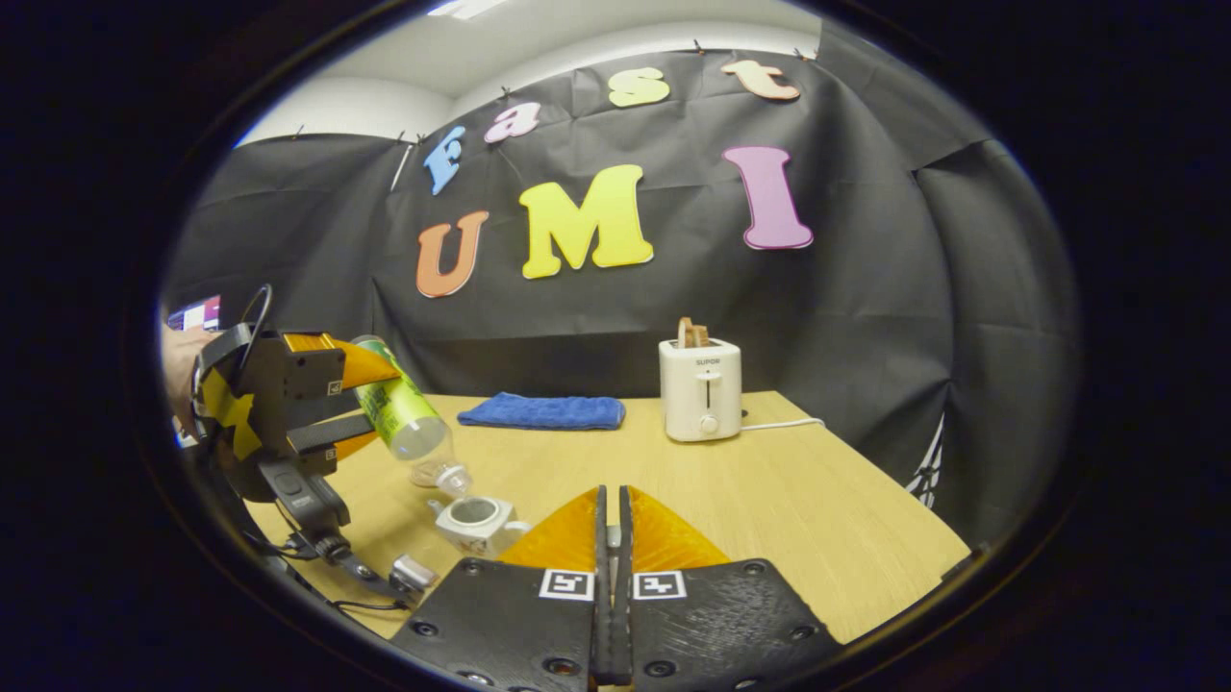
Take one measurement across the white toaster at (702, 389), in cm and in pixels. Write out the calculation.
Real size: about 12.4 cm
Opposite edges: (661, 391), (741, 388)
Apparent size = sqrt((741 - 661)^2 + (391 - 388)^2) = 80 px
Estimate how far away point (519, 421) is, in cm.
56.1
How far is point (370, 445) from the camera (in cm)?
43.2
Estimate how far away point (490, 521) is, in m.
0.187
